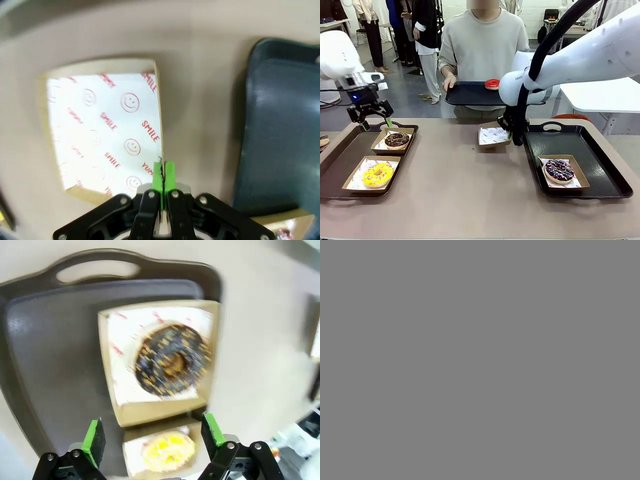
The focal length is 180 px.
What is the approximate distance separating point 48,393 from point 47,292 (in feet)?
0.43

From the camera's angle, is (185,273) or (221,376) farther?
(221,376)

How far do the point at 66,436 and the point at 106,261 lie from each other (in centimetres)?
25.9

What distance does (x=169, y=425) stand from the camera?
0.28 metres

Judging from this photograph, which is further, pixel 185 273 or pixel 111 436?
pixel 111 436

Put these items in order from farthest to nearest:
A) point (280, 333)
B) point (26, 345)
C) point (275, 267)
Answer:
point (280, 333) → point (275, 267) → point (26, 345)

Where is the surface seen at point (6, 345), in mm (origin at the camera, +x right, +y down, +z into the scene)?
(-187, -22, 169)

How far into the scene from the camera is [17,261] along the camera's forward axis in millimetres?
140

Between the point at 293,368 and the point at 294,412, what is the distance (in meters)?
0.25

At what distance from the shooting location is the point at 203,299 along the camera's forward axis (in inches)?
8.70

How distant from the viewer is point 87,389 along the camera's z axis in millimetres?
230

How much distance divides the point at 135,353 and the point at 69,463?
142mm

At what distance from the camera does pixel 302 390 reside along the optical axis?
1.491ft

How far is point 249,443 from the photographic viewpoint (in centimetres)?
45.6

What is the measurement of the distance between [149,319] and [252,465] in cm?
17.0

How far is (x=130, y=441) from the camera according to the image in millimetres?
256

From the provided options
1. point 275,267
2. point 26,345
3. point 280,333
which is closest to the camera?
point 26,345

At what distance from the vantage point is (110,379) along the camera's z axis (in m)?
0.21

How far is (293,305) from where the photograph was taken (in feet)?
0.93

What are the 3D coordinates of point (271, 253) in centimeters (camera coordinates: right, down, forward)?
(19.4, -18.6, 22.3)

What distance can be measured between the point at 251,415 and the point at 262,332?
210 millimetres

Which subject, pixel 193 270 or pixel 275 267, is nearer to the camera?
pixel 193 270

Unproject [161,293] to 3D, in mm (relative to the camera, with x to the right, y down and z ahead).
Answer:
(6, -84, 207)
